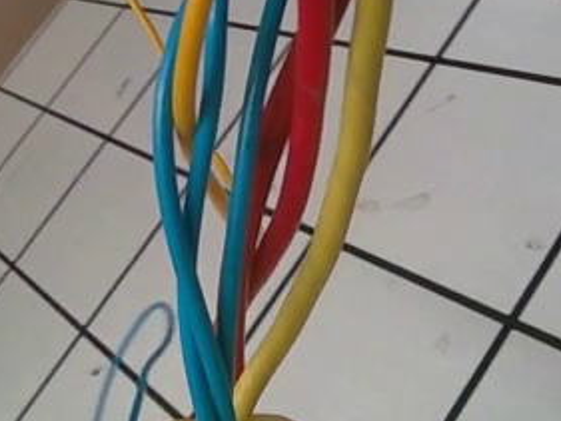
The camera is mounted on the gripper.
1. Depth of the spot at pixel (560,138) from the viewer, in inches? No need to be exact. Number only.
12
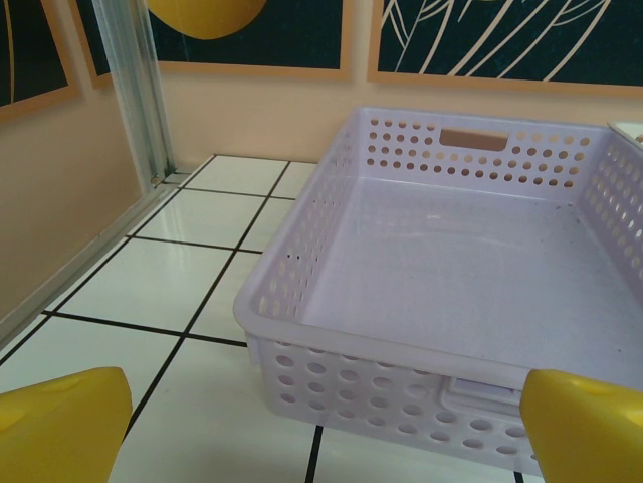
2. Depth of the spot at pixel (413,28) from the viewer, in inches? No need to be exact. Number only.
16
